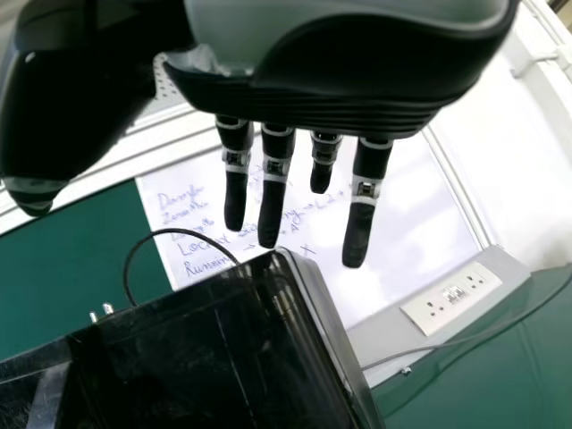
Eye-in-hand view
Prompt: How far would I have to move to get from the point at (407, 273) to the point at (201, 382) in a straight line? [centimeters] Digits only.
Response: 77.7

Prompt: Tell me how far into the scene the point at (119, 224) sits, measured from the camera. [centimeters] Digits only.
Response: 70.1

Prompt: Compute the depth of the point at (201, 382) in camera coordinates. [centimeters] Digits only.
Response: 13.5

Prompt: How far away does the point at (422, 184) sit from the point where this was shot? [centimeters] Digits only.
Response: 89.9

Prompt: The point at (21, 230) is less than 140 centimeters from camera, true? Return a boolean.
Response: True

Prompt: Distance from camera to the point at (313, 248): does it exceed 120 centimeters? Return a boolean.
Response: False

